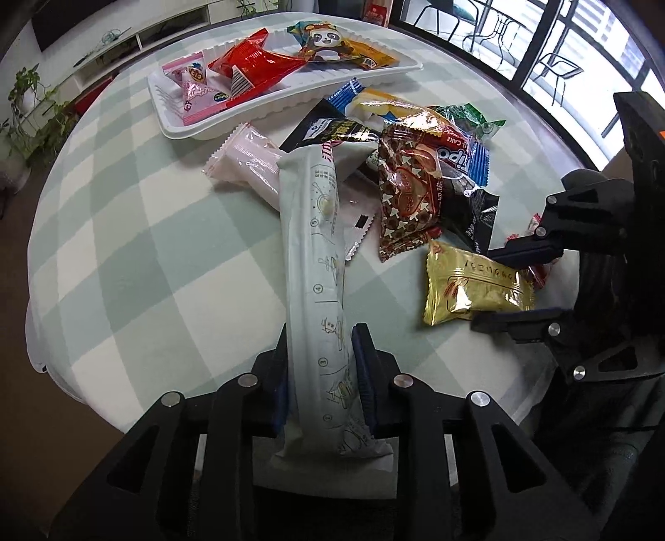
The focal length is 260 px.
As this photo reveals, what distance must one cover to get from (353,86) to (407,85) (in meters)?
0.115

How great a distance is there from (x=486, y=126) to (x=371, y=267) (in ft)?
0.639

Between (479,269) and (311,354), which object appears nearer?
(311,354)

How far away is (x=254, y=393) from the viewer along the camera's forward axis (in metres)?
0.071

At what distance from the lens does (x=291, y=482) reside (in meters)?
0.098

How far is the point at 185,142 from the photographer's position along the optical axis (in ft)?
0.591

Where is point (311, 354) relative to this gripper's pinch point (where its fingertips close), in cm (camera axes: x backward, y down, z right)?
(4.6, -0.4, -0.4)

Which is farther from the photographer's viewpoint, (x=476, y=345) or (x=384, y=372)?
(x=476, y=345)

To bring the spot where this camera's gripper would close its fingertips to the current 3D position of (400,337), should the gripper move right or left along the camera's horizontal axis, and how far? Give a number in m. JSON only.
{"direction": "right", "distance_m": 0.041}

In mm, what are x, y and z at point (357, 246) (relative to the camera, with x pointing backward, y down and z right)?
(-150, -12, 19)

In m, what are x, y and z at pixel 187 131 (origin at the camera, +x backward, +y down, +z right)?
(-0.143, -0.094, -0.095)

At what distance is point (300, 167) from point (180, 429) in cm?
11.0

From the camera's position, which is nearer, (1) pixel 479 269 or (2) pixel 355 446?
(2) pixel 355 446

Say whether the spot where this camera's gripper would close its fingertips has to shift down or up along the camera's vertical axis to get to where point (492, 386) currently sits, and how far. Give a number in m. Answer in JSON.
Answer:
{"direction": "down", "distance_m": 0.038}

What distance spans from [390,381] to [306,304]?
0.128 feet

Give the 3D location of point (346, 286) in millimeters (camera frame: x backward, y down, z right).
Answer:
(-140, 11, 12)

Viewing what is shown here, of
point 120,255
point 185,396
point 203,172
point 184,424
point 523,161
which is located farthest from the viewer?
point 523,161

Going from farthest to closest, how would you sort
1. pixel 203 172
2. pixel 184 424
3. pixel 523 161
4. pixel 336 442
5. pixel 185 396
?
pixel 523 161, pixel 203 172, pixel 185 396, pixel 336 442, pixel 184 424

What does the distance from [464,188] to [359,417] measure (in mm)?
139

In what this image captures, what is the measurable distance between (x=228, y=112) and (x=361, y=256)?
0.137 meters

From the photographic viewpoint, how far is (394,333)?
0.132 metres

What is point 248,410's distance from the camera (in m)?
0.066

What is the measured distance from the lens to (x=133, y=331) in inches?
4.79

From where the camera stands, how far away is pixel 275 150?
0.155m

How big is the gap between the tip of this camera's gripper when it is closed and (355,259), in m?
0.046

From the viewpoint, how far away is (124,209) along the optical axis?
15.3 centimetres

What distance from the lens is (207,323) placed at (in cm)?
12.8
